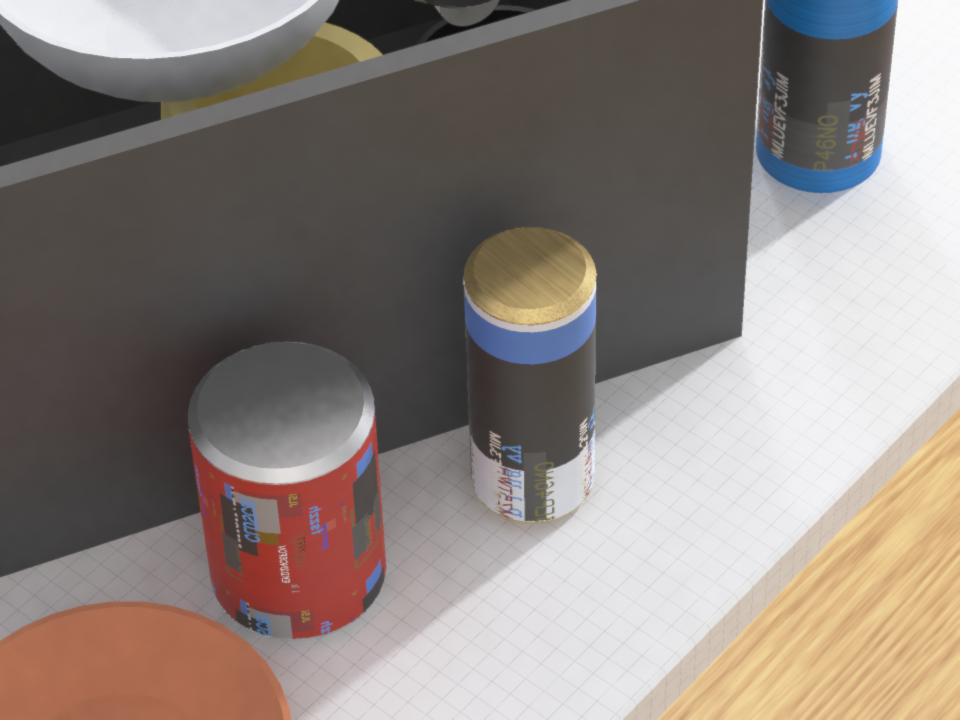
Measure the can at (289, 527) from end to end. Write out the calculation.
Actual size ≈ 12.6 cm
Edge pixels: (275, 342), (298, 639)
Size in the image = √((298 − 275)² + (639 − 342)²) = 298 px
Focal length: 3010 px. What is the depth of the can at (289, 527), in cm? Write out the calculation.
Distance from the camera = focal length × actual size ÷ size in the image = 3010 × 12.6 ÷ 298 = 127.3 cm
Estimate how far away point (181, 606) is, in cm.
126.2
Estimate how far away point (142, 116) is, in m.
1.456
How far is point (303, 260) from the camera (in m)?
1.209
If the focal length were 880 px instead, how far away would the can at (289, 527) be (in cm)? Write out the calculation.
Distance from the camera = focal length × actual size ÷ size in the image = 880 × 12.6 ÷ 298 = 37.2 cm
